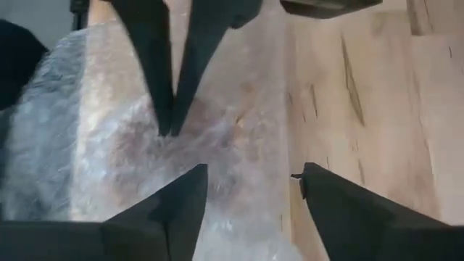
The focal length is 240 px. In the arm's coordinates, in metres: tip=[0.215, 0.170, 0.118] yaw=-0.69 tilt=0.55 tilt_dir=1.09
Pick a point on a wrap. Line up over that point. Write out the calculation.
Wrap: at (146, 145)
Spot straight below the gripper: (259, 172)
Offset right in the picture: about -0.121 m
Offset up in the picture: about 0.029 m
Picture right, in the arm's axes = (cos(yaw), sin(yaw)) = (cos(-0.69), sin(-0.69)) = (0.771, -0.637)
Picture up, in the arm's axes = (-sin(yaw), cos(yaw)) = (0.637, 0.771)
Move = offset right * picture right + offset up * picture up = -0.121 * (0.771, -0.637) + 0.029 * (0.637, 0.771) = (-0.075, 0.099) m
Target = tip + move = (0.215, 0.170) + (-0.075, 0.099) = (0.140, 0.269) m
Distance to move = sqrt((-0.075)^2 + 0.099^2) = 0.124 m
Lined up before moving (within 0.02 m)? 0.124 >= 0.02, so no
